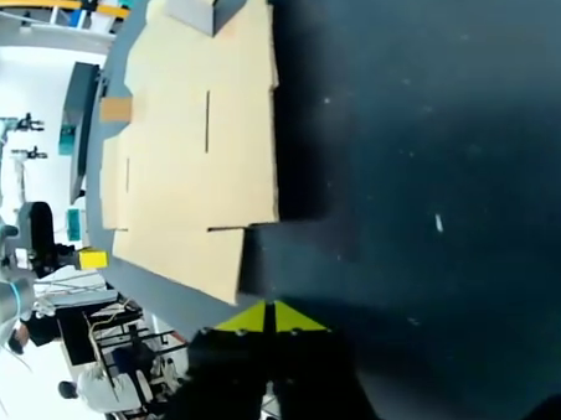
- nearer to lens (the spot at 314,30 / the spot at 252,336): spot at 252,336
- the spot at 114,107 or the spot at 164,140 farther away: spot at 114,107
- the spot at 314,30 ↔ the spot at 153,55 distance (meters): 0.243
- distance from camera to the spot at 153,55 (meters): 0.244
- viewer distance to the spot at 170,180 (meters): 0.193
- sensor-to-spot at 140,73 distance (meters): 0.267
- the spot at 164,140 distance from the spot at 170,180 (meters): 0.040
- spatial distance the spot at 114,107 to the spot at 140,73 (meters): 0.056
